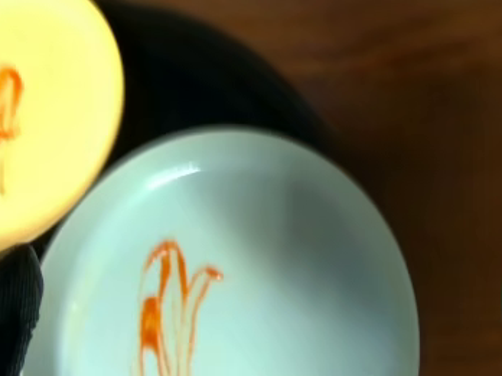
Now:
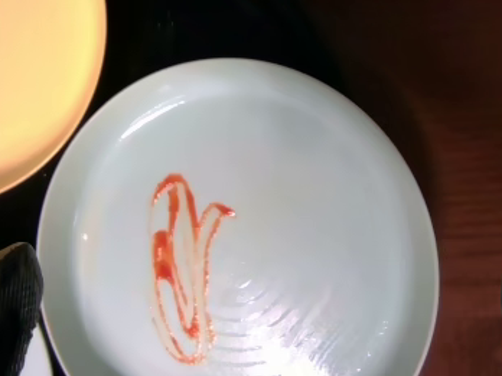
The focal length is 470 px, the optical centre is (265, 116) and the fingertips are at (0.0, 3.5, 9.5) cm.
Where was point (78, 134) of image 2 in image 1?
[83, 201]
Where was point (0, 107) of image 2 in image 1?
[16, 182]
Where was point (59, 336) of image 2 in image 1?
out of view
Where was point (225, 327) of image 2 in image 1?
out of view
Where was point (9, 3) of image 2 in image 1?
[42, 93]
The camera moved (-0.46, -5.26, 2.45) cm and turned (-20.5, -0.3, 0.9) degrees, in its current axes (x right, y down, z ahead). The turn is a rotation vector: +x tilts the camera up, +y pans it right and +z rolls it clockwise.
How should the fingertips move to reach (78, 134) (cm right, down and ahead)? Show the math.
Match in image 1: (83, 201)
Lens distortion: small
With the camera's turn undone = (83, 201) rotated by (20.5, 0.3, -0.9) degrees = (86, 34)
Shift in y = 34 - 134 = -100 px
Pixels from centre = 34 - 116 = -82 px
Depth = (focal length * move down - pixels from centre * move ahead) / shift = (470 * (-5.26) - (-82) * 2.45) / (-100) = (-2472.2 - (-200.9)) / (-100) = -2271.3 / (-100) = 22.7 cm
Right of the camera = (x - centre x) * depth / focal length = (78 - 265) * 22.7 / 470 = -9.0 cm
Down from the camera = (y - centre y) * depth / focal length = (134 - 116) * 22.7 / 470 = 0.9 cm
From the fingertips = (right, down, depth) - fingertips = (-9.0, 0.9, 22.7) - (0.0, 3.5, 9.5) = (-9.0, -2.6, 13.2) cm
If I closed now, would that point be between the fingertips? no
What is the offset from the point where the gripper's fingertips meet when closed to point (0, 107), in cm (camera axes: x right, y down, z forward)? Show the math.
Match in image 1: (16, 182)
Lens distortion: small
With the camera's turn undone = (16, 182) rotated by (20.5, 0.3, -0.9) degrees = (16, 16)
Shift in y = 16 - 107 = -91 px
Pixels from centre = 16 - 116 = -100 px
Depth = (focal length * move down - pixels from centre * move ahead) / shift = (470 * (-5.26) - (-100) * 2.45) / (-91) = (-2472.2 - (-245)) / (-91) = -2227.2 / (-91) = 24.5 cm
Right of the camera = (x - centre x) * depth / focal length = (0 - 265) * 24.5 / 470 = -13.8 cm
Down from the camera = (y - centre y) * depth / focal length = (107 - 116) * 24.5 / 470 = -0.5 cm
From the fingertips = (right, down, depth) - fingertips = (-13.8, -0.5, 24.5) - (0.0, 3.5, 9.5) = (-13.8, -4.0, 15.0) cm
If I closed now, would that point be between the fingertips? no
